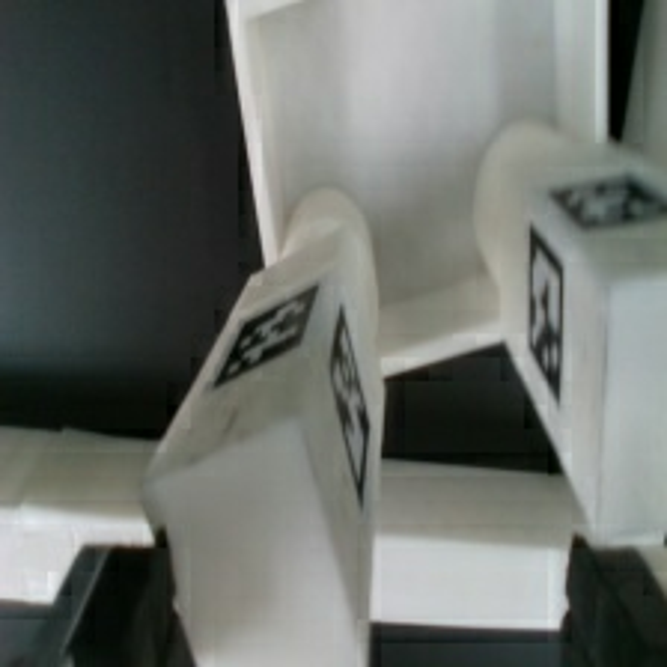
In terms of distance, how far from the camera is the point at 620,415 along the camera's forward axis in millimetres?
91

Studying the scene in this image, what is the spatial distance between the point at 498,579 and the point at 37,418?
170 millimetres

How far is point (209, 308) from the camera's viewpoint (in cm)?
17.0

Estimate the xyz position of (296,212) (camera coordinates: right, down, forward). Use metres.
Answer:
(-0.014, -0.022, 0.162)

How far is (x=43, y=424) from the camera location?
0.574 ft

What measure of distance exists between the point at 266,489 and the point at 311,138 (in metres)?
0.09

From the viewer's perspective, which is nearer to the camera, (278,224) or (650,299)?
(650,299)

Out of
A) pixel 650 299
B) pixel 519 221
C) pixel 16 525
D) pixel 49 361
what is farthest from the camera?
pixel 49 361

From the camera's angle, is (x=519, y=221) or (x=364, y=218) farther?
(x=364, y=218)

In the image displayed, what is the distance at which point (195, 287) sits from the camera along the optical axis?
0.552ft

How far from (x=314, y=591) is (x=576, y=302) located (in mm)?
63

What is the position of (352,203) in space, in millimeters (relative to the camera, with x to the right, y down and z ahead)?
(5, -24, 163)

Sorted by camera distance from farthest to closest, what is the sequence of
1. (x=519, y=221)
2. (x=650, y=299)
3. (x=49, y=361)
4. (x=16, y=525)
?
1. (x=49, y=361)
2. (x=16, y=525)
3. (x=519, y=221)
4. (x=650, y=299)

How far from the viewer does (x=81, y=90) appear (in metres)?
0.15

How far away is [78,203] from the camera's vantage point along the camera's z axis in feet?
0.53

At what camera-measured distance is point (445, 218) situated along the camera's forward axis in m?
0.17

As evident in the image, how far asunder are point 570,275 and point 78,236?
0.15m

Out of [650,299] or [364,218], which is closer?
[650,299]

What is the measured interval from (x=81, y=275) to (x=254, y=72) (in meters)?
0.07

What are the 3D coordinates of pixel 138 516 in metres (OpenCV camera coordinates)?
(-0.065, 0.034, 0.153)

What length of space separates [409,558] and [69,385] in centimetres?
12.7

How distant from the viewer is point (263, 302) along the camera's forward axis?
0.12m

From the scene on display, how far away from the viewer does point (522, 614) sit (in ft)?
0.54
